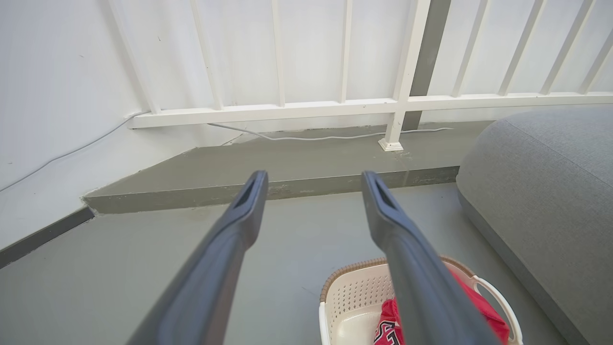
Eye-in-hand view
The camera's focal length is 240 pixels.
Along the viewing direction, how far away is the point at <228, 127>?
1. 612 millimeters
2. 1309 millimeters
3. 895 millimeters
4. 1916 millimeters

3

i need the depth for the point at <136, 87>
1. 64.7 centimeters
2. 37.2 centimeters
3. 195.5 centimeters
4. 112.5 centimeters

1

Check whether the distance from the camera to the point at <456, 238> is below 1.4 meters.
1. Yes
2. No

1

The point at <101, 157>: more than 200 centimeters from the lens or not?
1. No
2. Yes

1

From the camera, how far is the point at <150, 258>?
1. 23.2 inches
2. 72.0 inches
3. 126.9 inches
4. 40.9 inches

1

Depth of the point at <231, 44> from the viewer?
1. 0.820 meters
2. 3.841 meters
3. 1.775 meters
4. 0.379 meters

1

